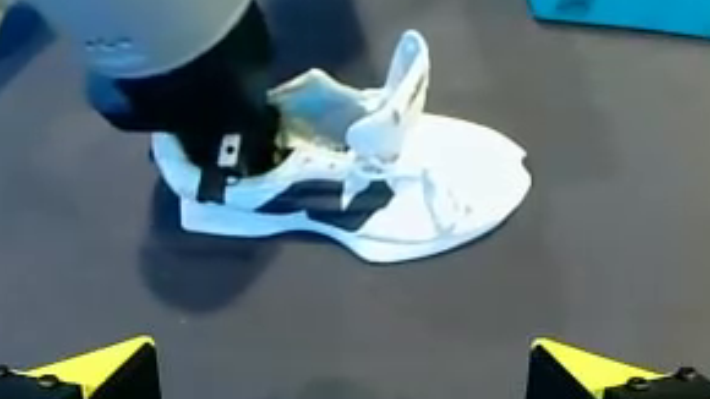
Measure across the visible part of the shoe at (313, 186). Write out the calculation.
Actual span ~ 23.6 cm
Edge pixels: (201, 231), (472, 124)
Span in pixels = sqrt((472 - 201)**2 + (231 - 124)**2) = 291 px
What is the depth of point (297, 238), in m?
0.414
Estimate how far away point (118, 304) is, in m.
0.384
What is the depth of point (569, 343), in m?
0.374
